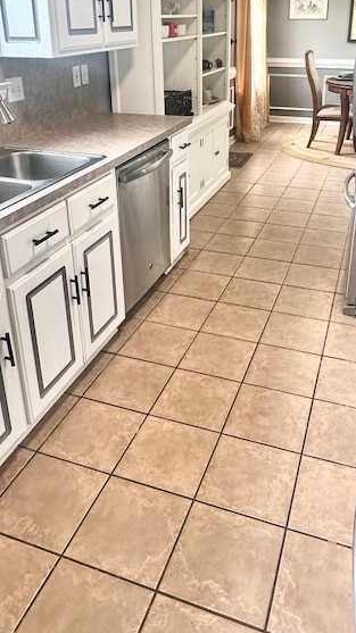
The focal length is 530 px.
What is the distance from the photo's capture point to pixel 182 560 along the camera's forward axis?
166cm

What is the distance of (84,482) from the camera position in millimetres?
1899

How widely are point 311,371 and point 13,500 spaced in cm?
125

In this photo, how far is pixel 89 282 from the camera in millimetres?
2175

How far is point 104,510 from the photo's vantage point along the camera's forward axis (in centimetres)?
180

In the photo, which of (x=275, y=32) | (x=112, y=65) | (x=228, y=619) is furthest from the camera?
(x=275, y=32)

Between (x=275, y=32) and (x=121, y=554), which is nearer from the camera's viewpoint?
(x=121, y=554)

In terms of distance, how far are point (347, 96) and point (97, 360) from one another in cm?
382

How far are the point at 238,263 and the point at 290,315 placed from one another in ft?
2.11

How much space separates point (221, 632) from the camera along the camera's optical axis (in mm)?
1497

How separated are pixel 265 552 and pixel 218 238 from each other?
226cm

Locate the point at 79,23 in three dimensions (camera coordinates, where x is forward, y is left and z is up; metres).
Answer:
(2.23, 0.45, 1.34)

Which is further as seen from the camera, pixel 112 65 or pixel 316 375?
pixel 112 65

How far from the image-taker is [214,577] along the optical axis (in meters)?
1.61

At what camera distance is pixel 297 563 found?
1.64 m

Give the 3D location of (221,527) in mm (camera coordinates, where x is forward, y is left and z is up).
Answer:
(1735, -135, -609)

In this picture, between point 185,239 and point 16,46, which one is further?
point 185,239

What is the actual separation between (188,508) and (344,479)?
52 cm

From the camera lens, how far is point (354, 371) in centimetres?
232

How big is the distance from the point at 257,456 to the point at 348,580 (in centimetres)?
48

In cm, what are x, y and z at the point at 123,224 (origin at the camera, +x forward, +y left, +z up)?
(239, 25, 43)

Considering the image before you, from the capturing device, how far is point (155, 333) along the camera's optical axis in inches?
103

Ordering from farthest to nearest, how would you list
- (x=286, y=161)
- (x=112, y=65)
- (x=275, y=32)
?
(x=275, y=32), (x=286, y=161), (x=112, y=65)
